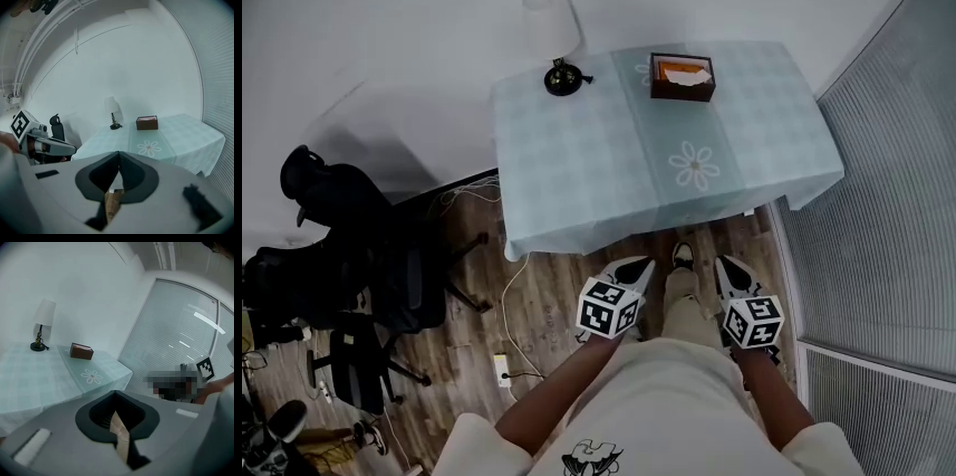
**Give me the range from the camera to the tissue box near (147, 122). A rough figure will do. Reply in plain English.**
Relative to the camera, the tissue box near (147, 122) sits at a depth of 0.59 metres.

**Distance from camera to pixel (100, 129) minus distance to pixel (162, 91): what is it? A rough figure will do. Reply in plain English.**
Along the depth axis, pixel (100, 129) lies beyond pixel (162, 91) by 0.20 metres.

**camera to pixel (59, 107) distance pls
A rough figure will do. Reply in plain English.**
The distance from the camera to pixel (59, 107) is 1.13 metres.

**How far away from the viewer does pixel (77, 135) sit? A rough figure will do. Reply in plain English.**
Looking through the camera, pixel (77, 135) is about 1.18 metres away.

